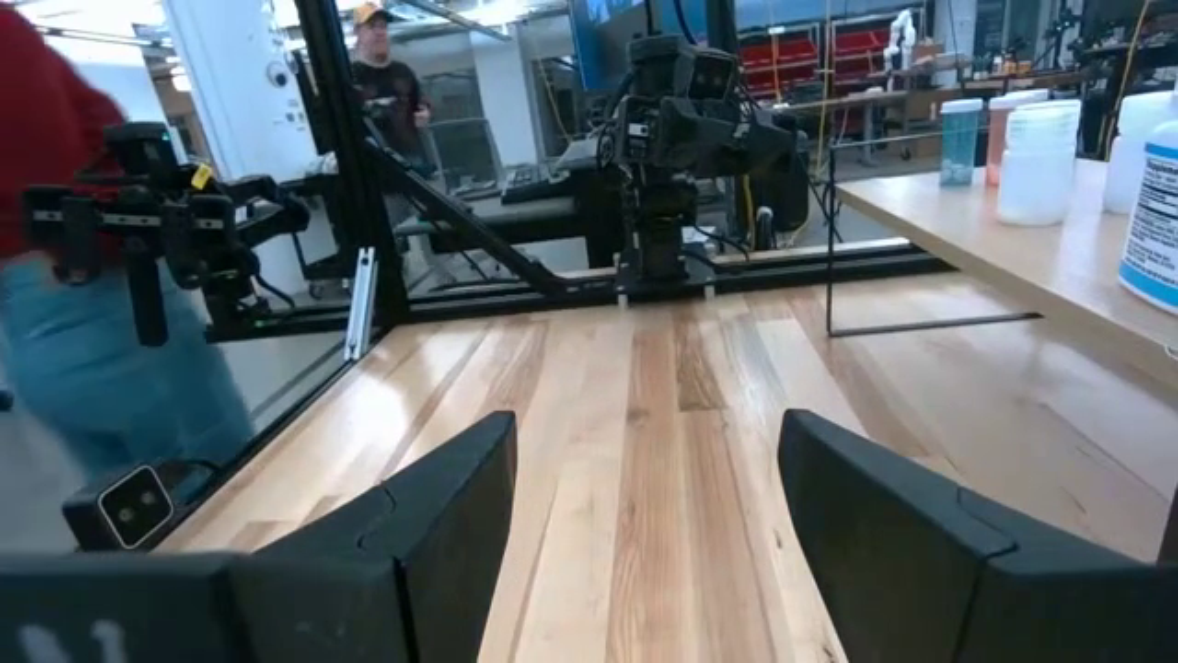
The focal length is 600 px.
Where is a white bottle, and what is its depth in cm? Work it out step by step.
Pixel: (1147, 273)
Endpoints: (1148, 137), (1148, 301)
Apparent span = 301 - 137 = 164 px
Physical span ≈ 5.9 cm
Distance = focal length · physical span / apparent span = 600 · 5.9 / 164 = 21.6 cm
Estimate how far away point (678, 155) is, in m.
0.53
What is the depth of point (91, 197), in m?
0.63
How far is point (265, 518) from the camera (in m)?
0.42
